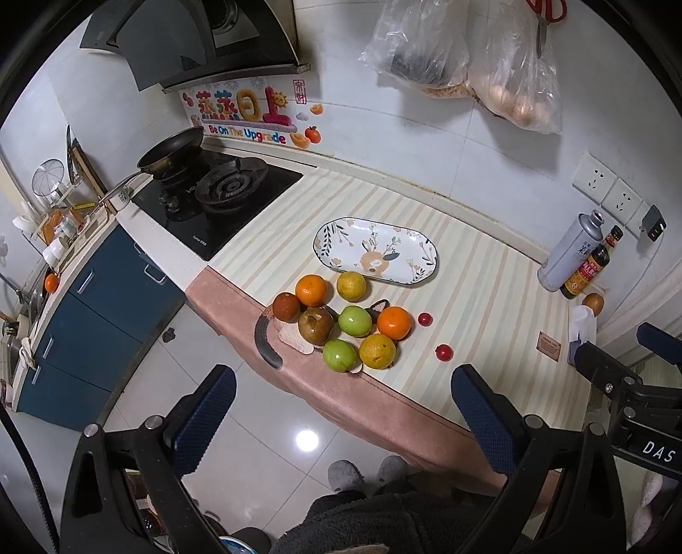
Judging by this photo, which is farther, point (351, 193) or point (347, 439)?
point (347, 439)

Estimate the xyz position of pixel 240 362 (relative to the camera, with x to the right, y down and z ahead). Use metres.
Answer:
(-0.538, 0.379, 1.267)

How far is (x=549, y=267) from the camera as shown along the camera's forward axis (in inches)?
19.59

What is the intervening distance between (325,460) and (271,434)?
28.1 centimetres

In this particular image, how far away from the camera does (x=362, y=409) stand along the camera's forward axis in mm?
425

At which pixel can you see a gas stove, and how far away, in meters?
[212, 200], 0.681 meters

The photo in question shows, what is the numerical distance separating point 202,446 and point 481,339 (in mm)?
527

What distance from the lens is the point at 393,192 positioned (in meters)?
0.71

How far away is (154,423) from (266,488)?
127.1 cm

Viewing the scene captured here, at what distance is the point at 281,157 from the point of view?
0.84m

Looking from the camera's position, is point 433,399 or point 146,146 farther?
point 146,146

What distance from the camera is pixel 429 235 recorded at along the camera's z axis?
24.53 inches

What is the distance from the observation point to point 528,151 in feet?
1.30

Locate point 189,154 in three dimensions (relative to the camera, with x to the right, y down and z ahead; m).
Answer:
(-0.593, -0.524, 0.788)

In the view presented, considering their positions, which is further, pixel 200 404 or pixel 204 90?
pixel 204 90

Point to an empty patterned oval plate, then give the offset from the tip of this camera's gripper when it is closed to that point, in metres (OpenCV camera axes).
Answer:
[374,251], offset (0.073, -0.123, 0.463)

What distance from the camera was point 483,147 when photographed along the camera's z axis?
1.513ft

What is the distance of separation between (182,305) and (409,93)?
1.62m

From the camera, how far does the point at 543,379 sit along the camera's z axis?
0.42 m
